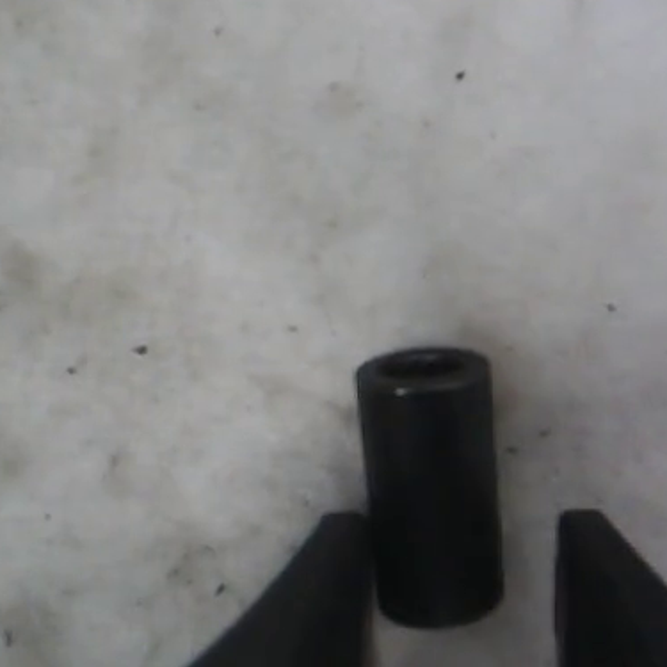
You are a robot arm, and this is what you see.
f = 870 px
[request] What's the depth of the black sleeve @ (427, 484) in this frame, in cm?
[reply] 11.0
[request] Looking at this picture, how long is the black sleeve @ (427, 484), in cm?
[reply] 3.7
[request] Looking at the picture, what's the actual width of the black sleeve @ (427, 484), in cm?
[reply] 1.7
